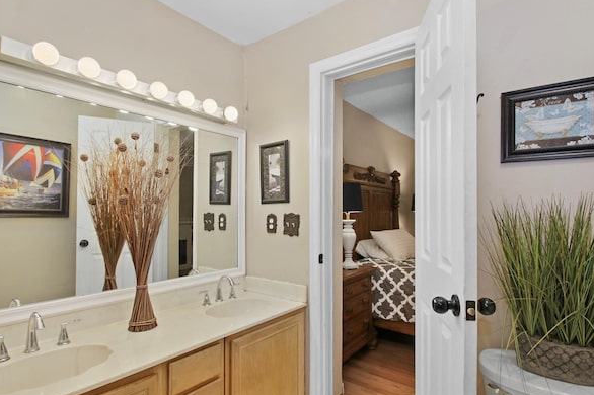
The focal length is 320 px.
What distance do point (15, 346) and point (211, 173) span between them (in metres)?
1.26

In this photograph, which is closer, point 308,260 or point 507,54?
point 507,54

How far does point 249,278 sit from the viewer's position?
228cm

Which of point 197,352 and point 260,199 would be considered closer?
point 197,352

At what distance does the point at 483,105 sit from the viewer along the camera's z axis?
135 centimetres

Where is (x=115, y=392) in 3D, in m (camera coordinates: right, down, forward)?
(-0.63, 0.67, 1.12)

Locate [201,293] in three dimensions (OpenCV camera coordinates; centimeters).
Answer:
(-60, 60, 202)

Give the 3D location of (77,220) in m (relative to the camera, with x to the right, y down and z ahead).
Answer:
(-1.03, 0.11, 1.52)

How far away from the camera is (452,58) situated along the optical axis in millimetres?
1057

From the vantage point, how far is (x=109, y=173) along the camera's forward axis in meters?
1.56

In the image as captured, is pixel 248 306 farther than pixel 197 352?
Yes

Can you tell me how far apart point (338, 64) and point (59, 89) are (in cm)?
142

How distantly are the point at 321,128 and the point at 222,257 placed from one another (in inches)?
43.1

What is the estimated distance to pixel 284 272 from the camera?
2120 mm

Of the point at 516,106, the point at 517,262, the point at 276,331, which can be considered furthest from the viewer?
the point at 276,331

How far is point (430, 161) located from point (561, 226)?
498 millimetres

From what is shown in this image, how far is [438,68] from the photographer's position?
48.4 inches

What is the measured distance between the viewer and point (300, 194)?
205cm

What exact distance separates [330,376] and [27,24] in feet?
7.99

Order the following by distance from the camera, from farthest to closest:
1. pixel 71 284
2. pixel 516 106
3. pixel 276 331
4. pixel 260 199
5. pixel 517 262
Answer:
pixel 260 199
pixel 276 331
pixel 71 284
pixel 516 106
pixel 517 262

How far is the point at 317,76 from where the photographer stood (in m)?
1.97

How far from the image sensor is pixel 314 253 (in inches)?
77.3

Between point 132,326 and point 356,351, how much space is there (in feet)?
6.22
